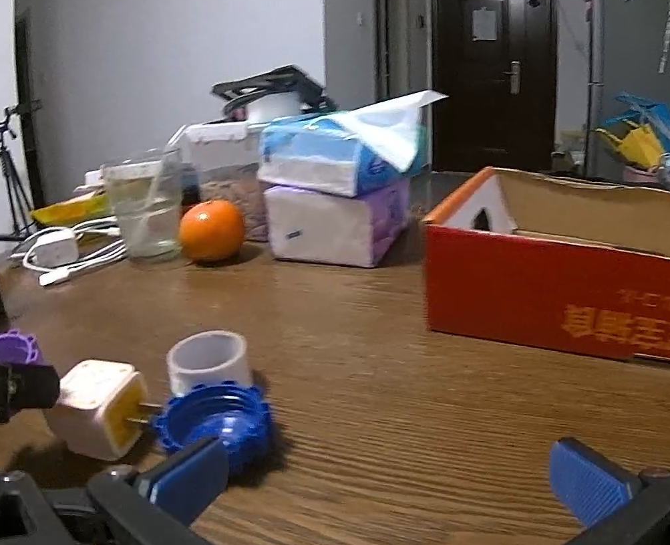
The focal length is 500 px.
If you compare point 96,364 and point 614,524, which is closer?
point 614,524

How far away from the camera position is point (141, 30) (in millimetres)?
2938

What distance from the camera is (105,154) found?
342.0 centimetres

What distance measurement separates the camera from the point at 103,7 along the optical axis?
3.001m

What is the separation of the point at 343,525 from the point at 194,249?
334mm

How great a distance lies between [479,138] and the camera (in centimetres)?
448.8

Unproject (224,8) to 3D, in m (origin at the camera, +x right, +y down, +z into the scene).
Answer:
(-0.700, -1.607, 2.674)

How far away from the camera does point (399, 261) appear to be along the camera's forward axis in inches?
17.38

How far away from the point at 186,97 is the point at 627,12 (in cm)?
272.2

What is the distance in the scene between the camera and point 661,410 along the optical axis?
215 millimetres

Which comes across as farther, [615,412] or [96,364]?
[96,364]

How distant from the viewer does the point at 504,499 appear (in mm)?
179

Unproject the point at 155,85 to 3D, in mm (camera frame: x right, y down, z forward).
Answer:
(-1220, -1269, 3039)

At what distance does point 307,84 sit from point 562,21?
4421mm

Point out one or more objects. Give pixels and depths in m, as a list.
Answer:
- blue cap (212, 421): 0.231 m
- orange cardboard box (622, 309): 0.251 m
- cream plug adapter (99, 405): 0.207 m

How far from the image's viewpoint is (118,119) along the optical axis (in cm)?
326.6

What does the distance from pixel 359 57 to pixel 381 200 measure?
116.05 inches

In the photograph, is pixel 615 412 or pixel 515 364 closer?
pixel 615 412
